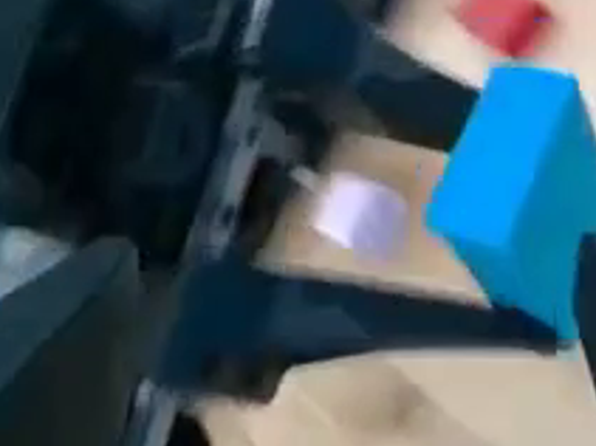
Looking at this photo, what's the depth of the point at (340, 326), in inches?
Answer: Estimated at 7.5 inches.
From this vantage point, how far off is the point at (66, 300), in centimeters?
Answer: 8.7 centimeters.
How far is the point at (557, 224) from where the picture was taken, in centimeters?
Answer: That's 16.6 centimeters.
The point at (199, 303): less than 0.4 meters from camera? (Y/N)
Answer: Y
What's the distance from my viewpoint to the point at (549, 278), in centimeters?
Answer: The point at (549, 278) sits about 17.2 centimeters away.
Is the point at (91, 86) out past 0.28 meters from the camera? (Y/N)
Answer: N
